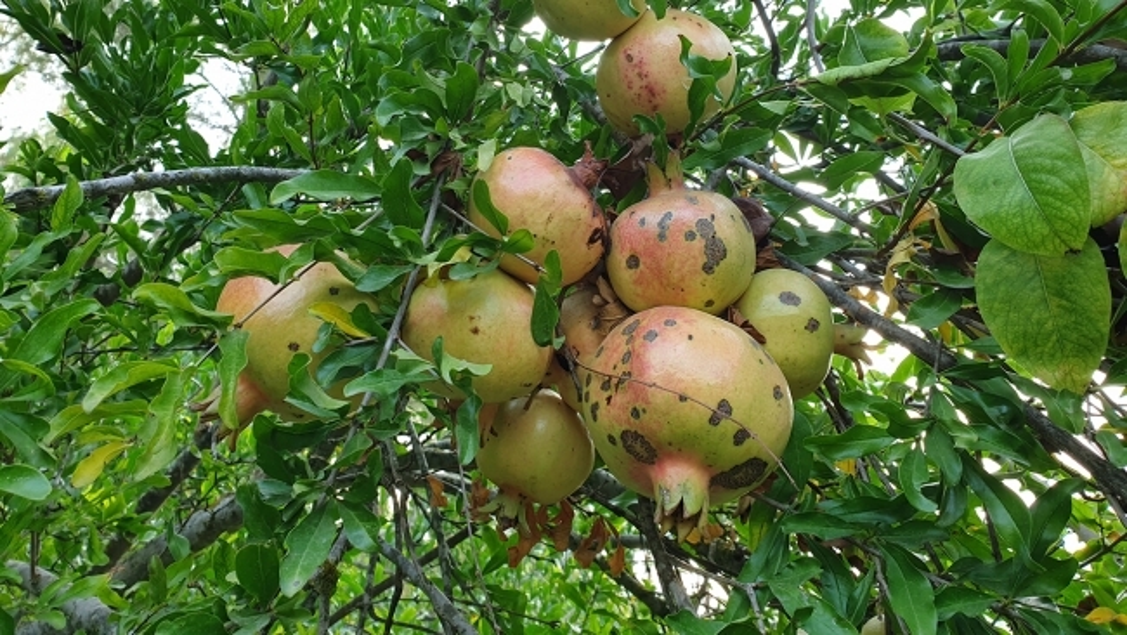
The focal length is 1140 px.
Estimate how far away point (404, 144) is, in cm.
54.7
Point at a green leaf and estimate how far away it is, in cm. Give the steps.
Pixel: (1048, 311)
Edge pixels: (990, 242), (1096, 366)
Size in pixels = √((1096 - 990)² + (366 - 242)²) = 163 px
True size ≈ 6.5 cm
Depth = focal length · true size / size in pixels = 1140 · 6.5 / 163 = 45.5 cm
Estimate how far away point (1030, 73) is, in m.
0.516
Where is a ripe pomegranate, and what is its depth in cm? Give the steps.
Pixel: (685, 412)
Edge pixels: (630, 318), (737, 497)
Size in pixels = √((737 - 630)² + (497 - 318)²) = 209 px
True size ≈ 9.1 cm
Depth = focal length · true size / size in pixels = 1140 · 9.1 / 209 = 49.6 cm
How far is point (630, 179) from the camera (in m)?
0.621
